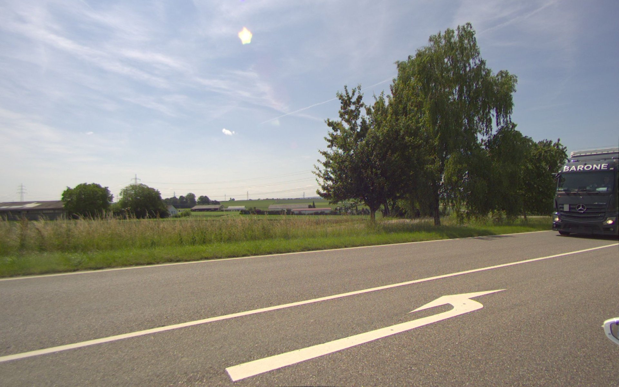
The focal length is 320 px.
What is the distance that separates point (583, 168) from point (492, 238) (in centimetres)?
672

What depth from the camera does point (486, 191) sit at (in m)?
22.1

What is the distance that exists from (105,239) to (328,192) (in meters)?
11.5

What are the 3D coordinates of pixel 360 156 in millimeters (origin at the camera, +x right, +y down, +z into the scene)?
(2516, -1946, 16479)

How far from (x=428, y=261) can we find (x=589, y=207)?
11794mm

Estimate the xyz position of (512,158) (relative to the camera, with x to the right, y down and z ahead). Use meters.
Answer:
(14.07, -2.55, 22.26)

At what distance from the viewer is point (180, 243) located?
30.3 ft

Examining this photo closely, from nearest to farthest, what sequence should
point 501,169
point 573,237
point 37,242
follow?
point 37,242 < point 573,237 < point 501,169

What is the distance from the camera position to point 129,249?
314 inches

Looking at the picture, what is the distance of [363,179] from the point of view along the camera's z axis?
1619 cm

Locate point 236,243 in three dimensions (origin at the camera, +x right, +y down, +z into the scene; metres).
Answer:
(-2.16, 1.32, 9.06)

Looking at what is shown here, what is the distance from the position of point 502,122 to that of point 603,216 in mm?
10809

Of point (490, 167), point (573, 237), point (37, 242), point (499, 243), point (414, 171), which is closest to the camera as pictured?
point (37, 242)

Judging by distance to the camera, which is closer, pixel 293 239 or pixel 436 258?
pixel 436 258

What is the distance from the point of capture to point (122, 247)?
8208mm

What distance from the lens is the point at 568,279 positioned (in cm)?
593

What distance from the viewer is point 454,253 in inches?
351

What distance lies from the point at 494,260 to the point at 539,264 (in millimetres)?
899

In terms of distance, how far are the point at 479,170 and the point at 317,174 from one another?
1200 cm

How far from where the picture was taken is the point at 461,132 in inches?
959

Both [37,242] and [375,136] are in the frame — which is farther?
[375,136]

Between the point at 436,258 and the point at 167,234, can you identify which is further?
the point at 167,234

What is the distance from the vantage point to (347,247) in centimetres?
960
